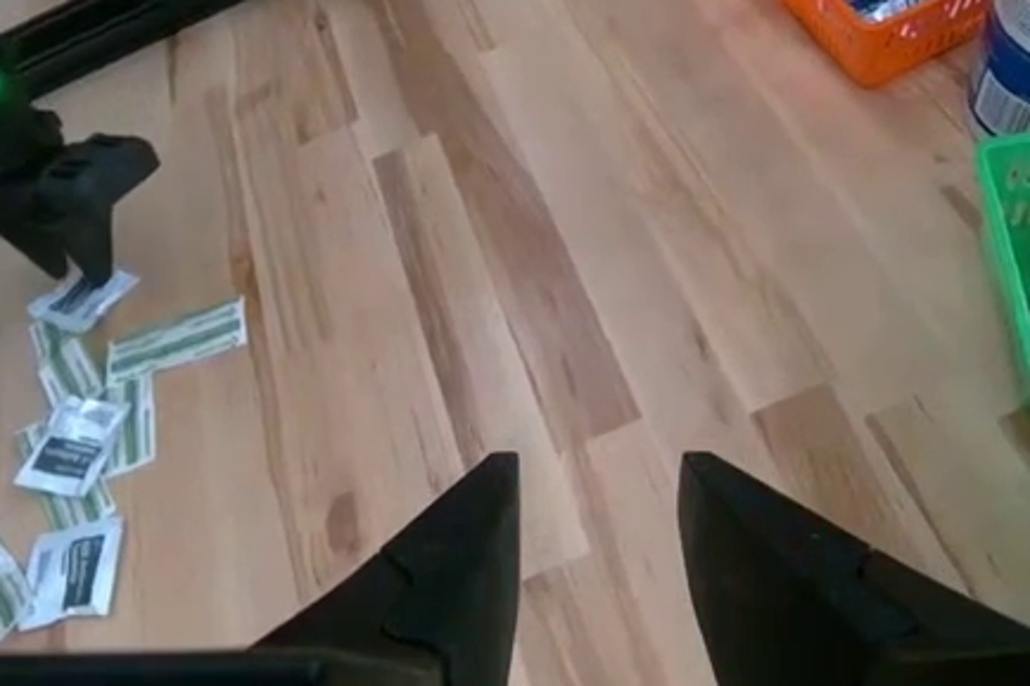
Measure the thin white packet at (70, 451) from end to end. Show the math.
Physical size ≈ 5.5 cm
Endpoints: (50, 492), (96, 401)
Size in pixels = √((96 - 50)² + (492 - 401)²) = 102 px
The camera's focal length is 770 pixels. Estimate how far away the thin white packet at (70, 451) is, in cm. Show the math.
Distance from the camera = focal length × physical size / size in pixels = 770 × 5.5 / 102 = 41.5 cm
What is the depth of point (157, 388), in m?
0.440
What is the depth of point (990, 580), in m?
0.294
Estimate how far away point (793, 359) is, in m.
0.354
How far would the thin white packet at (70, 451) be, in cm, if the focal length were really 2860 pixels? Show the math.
Distance from the camera = focal length × physical size / size in pixels = 2860 × 5.5 / 102 = 154.2 cm
